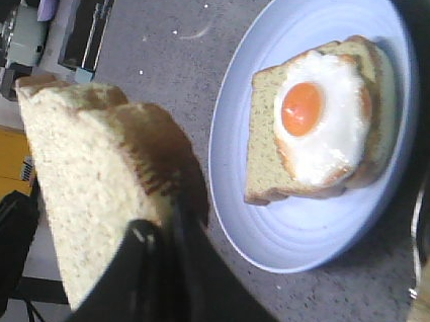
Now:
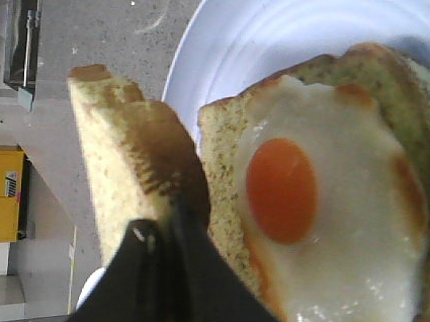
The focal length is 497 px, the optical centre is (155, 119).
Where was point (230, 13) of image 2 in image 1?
[282, 16]
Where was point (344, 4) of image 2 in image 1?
[350, 17]
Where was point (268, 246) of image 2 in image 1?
[290, 140]
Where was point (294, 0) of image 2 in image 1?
[323, 13]
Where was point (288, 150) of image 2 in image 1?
[307, 88]
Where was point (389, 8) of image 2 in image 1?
[372, 21]
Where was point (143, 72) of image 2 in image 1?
[207, 55]
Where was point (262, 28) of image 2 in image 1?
[301, 28]
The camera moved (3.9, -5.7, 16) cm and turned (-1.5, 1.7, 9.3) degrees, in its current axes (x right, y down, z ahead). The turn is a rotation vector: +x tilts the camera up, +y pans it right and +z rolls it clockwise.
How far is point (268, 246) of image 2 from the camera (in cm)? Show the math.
In image 1: (290, 140)
Lens distortion: small
Corrected for the turn = (290, 140) rotated by (1.5, -1.7, -9.3) degrees = (275, 106)
Disparity in y = 106 - 246 = -140 px
Pixels from centre = 106 - 119 = -13 px
Depth = (focal length * move down - pixels from centre * move ahead) / disparity = (497 * (-5.7) - (-13) * 16) / (-140) = (-2832.9 - (-208)) / (-140) = -2624.9 / (-140) = 18.7 cm
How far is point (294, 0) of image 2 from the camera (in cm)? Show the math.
In image 1: (323, 13)
Lens distortion: small
Corrected for the turn = (323, 13) rotated by (1.5, -1.7, -9.3) degrees = (288, -24)
Disparity in y = -24 - 0 = -24 px
Pixels from centre = -24 - 119 = -143 px
Depth = (focal length * move down - pixels from centre * move ahead) / disparity = (497 * (-5.7) - (-143) * 16) / (-24) = (-2832.9 - (-2288)) / (-24) = -544.9 / (-24) = 22.7 cm
